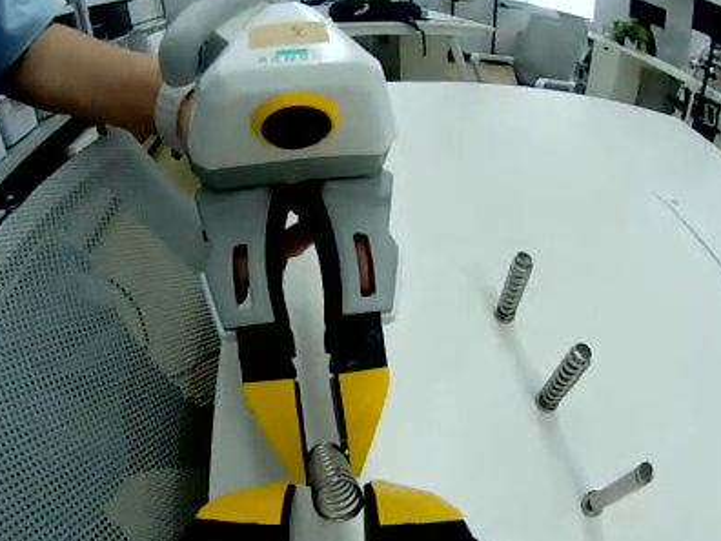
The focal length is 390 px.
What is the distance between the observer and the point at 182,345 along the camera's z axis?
0.290 m

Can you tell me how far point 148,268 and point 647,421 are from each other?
41.2 centimetres

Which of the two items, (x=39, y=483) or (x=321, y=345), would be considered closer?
(x=39, y=483)

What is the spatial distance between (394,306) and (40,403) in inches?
8.13

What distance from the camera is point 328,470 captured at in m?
0.124

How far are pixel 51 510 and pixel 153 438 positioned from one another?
4.14 inches

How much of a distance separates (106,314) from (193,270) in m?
0.106

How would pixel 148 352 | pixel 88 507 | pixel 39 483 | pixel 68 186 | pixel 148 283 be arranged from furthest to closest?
1. pixel 148 283
2. pixel 148 352
3. pixel 68 186
4. pixel 88 507
5. pixel 39 483

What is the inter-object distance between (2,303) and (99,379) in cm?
8.8

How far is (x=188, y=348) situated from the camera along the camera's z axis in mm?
293

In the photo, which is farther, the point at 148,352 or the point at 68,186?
the point at 148,352

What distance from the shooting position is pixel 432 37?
225.6 cm

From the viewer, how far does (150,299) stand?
0.280 m

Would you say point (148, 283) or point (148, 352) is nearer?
point (148, 352)

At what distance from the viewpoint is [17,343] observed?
15.3 cm

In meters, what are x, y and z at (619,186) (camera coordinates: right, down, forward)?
(0.367, -0.125, 0.443)

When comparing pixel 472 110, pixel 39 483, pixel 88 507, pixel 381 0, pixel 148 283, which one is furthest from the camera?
pixel 381 0

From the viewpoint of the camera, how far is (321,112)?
0.370 feet

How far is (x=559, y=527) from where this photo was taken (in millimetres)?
165

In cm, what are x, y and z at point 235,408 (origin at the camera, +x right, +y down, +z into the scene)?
(-8.1, 9.0, 23.0)

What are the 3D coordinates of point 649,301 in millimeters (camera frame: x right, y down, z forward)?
(278, 22, 291)

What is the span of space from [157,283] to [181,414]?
0.368 feet

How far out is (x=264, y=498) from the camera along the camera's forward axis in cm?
8.5
